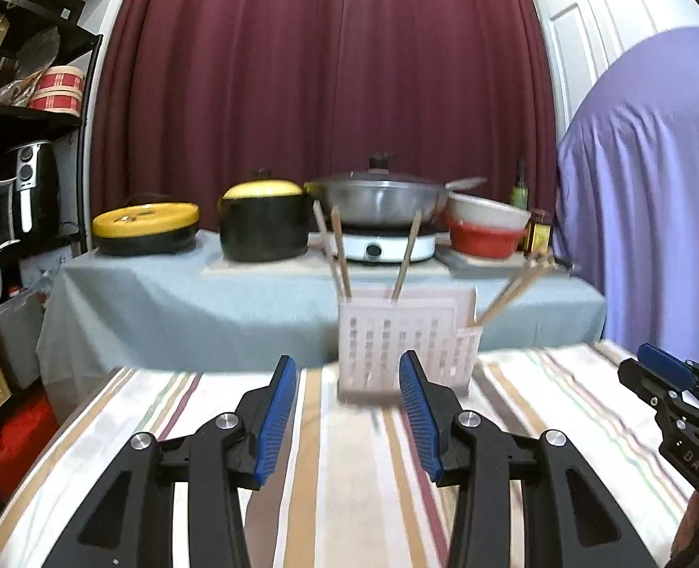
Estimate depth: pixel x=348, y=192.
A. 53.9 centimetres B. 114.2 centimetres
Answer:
A
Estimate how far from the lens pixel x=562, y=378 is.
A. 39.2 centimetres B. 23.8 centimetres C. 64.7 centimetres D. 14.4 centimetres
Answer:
A
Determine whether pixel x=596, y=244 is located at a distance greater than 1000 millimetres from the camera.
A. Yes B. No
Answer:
B
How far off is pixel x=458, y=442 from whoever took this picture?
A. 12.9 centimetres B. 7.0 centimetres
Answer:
B
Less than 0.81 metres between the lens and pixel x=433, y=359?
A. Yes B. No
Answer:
A
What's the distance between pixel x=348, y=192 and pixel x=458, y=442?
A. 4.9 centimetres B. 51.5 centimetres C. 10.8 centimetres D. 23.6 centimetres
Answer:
B
